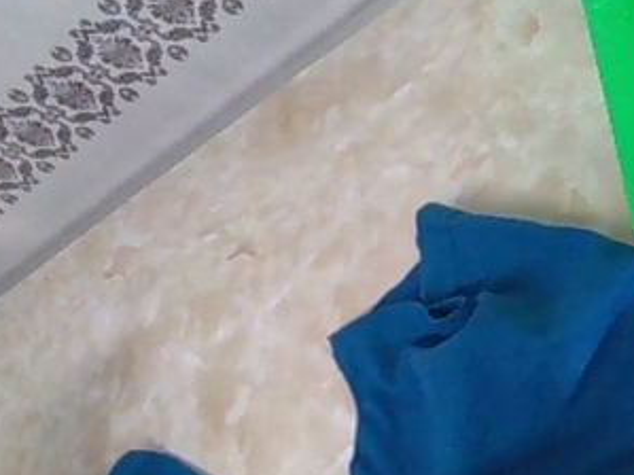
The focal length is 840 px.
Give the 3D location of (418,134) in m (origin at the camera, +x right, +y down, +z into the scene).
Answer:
(0.057, -0.056, 0.465)

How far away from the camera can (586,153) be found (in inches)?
14.80

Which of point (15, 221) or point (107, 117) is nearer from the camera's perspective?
point (107, 117)

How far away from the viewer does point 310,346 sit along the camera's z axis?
46.3cm

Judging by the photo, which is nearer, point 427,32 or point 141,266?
point 427,32

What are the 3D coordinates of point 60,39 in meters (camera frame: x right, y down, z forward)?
(-0.177, -0.136, 0.613)

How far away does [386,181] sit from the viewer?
1.540 ft

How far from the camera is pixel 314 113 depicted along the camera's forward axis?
1.787ft

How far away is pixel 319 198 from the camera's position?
0.51 m

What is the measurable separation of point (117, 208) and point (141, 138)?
5.9 cm

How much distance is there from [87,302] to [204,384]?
194mm

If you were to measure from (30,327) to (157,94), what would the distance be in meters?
0.24

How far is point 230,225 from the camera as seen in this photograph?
0.57 meters

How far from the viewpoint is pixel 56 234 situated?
0.79 metres

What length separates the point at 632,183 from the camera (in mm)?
238

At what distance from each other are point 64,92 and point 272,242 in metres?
0.23

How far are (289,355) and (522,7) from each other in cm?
22.6

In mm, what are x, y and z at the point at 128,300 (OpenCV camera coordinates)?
(-138, 47, 630)

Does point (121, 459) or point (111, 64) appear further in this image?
point (111, 64)

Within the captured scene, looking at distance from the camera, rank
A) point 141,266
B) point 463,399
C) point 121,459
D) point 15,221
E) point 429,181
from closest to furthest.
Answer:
point 463,399 < point 429,181 < point 121,459 < point 141,266 < point 15,221

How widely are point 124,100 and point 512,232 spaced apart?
389 millimetres

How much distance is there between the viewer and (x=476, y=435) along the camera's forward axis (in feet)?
1.11

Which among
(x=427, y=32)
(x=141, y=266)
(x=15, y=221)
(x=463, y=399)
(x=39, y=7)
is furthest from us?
(x=15, y=221)
